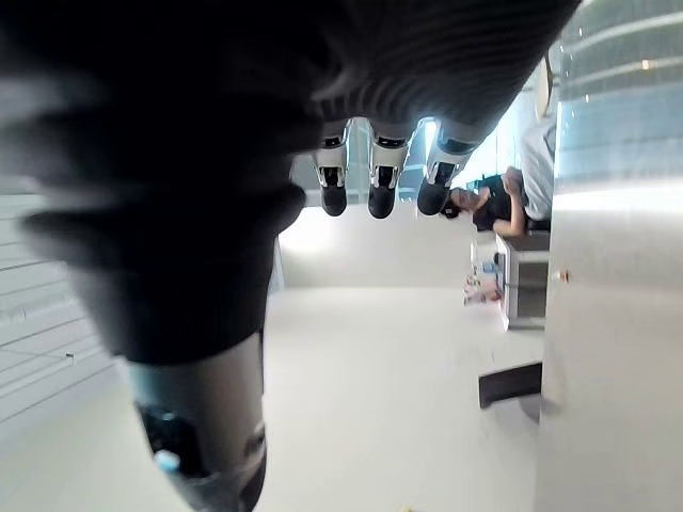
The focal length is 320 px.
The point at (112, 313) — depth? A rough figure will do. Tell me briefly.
In this image, the depth of the point at (112, 313) is roughly 6 cm.
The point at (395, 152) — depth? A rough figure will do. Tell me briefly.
In this image, the depth of the point at (395, 152) is roughly 15 cm.
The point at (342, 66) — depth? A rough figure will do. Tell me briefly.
In this image, the depth of the point at (342, 66) is roughly 6 cm.
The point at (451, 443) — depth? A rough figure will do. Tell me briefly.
In this image, the depth of the point at (451, 443) is roughly 106 cm.
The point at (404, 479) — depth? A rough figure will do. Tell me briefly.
In this image, the depth of the point at (404, 479) is roughly 96 cm.
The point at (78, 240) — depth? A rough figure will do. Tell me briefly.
In this image, the depth of the point at (78, 240) is roughly 5 cm.
